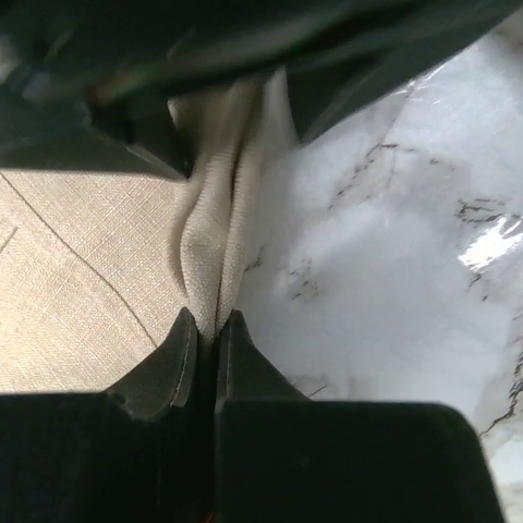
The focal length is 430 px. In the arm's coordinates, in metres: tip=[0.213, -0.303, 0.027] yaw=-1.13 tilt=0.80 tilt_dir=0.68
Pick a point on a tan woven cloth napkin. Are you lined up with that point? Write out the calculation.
Tan woven cloth napkin: pixel (28, 280)
Going straight down, the gripper lands at: (225, 312)
Offset right in the image ≈ -0.087 m
Offset up in the image ≈ 0.010 m
Image right, in the arm's axes = (cos(yaw), sin(yaw)) = (cos(-1.13), sin(-1.13)) = (0.427, -0.904)
Image up, in the arm's axes = (-sin(yaw), cos(yaw)) = (0.904, 0.427)
Move = offset right × image right + offset up × image up = -0.087 × (0.427, -0.904) + 0.010 × (0.904, 0.427) = (-0.028, 0.083) m
Goal = tip + move = (0.213, -0.303) + (-0.028, 0.083) = (0.185, -0.220) m
Distance to move = √((-0.028)² + 0.083²) = 0.088 m
Lined up (within 0.02 m)? 0.088 ≥ 0.02, so no
